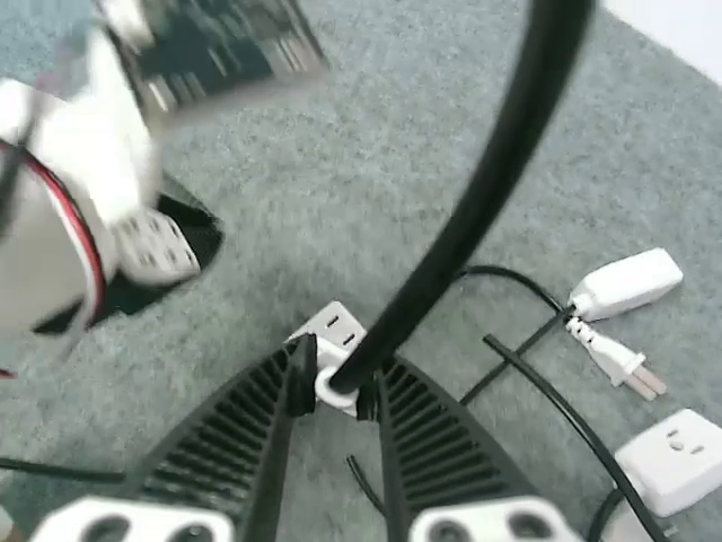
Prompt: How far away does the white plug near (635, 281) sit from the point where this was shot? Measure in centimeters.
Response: 26.6 cm

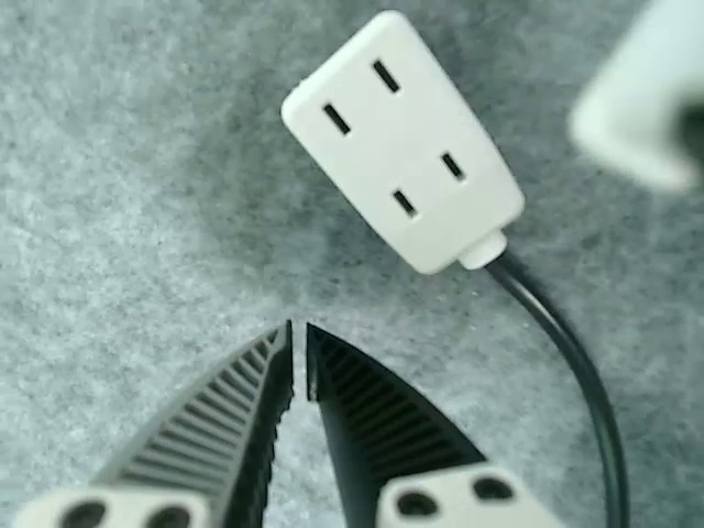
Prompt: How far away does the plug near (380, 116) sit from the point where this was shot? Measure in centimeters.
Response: 9.9 cm

